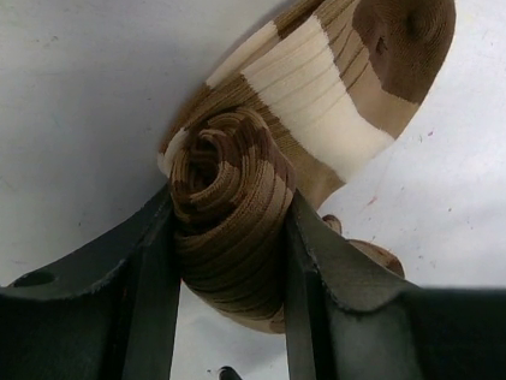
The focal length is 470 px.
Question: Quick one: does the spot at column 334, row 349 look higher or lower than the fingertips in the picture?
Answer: Lower

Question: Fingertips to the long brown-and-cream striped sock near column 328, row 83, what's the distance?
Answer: Roughly 1.8 in

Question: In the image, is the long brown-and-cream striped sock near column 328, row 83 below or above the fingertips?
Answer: Above

